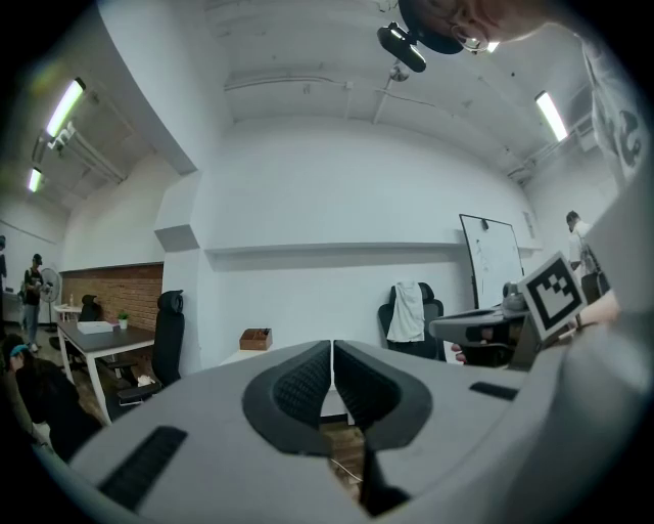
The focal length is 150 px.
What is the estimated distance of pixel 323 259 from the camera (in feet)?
4.035

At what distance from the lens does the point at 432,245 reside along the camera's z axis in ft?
4.107

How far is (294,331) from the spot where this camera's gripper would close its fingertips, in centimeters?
112.9

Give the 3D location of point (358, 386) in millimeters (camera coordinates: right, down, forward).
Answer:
(18, 73, 75)

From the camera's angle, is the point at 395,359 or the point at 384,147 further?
the point at 384,147

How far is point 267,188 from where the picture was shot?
1137mm

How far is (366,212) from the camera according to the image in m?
1.160

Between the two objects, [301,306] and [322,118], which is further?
[322,118]

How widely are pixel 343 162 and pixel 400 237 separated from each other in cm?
83.9

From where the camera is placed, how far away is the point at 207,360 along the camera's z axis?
33.47 inches

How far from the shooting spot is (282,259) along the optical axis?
120.1cm

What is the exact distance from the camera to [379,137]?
4.543 ft

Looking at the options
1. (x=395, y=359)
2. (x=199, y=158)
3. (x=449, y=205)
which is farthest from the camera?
(x=449, y=205)

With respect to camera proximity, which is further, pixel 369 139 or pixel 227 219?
pixel 369 139

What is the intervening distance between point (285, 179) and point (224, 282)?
99.2 centimetres

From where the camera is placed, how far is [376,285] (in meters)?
1.226

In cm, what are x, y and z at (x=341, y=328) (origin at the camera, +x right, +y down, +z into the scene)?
(10.6, 51.7, 113.4)

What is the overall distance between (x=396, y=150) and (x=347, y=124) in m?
0.630

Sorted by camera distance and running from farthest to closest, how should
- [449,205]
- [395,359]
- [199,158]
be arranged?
[449,205] → [199,158] → [395,359]

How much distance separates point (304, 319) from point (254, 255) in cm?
64.8

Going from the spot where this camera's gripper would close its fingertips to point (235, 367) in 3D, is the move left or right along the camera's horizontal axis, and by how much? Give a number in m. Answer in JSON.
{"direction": "left", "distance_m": 0.055}

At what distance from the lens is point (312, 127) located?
133.7 cm

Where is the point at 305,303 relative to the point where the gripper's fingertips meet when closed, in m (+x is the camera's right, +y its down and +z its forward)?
(-0.184, 0.270, 1.038)

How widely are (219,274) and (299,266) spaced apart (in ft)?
2.272

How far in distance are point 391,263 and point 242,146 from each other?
1835mm

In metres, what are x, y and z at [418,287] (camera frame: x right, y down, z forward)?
(0.708, 0.202, 1.099)

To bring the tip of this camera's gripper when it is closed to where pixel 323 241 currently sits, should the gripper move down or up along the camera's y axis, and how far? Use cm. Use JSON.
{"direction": "up", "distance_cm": 19.8}
